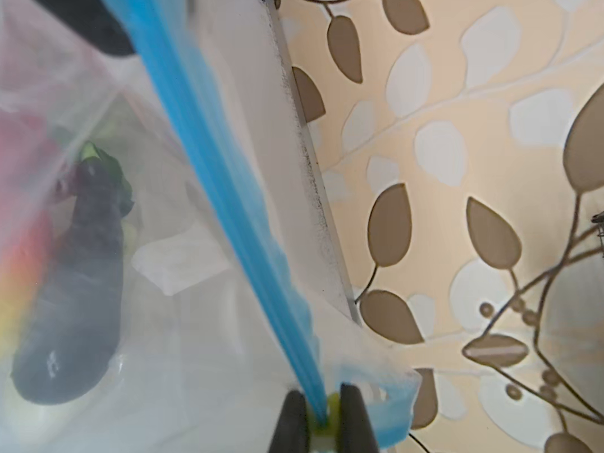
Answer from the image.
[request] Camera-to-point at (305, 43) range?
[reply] about 23.6 inches
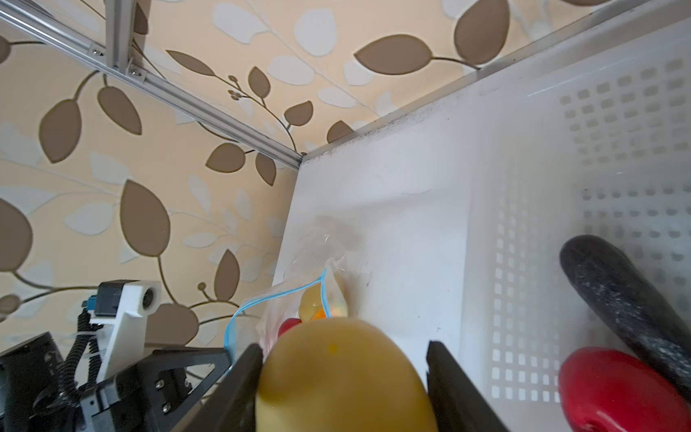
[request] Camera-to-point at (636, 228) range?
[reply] about 8.5 inches
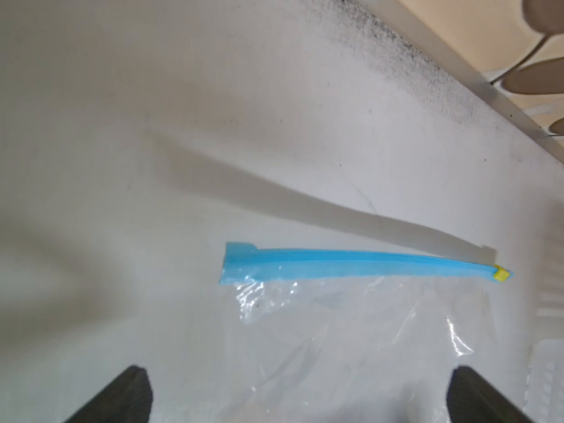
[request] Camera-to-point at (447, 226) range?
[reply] about 8.7 inches
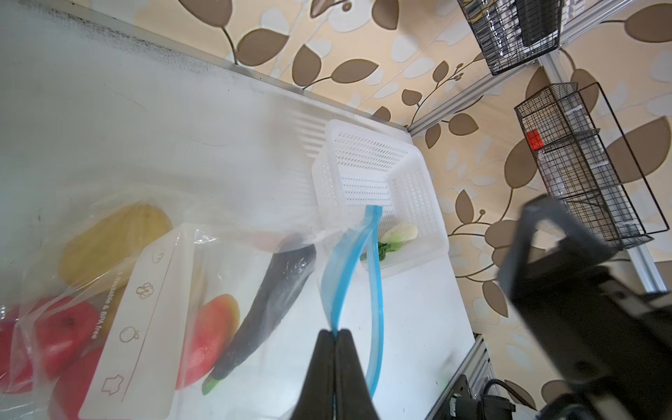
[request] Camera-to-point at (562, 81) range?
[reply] about 23.9 inches
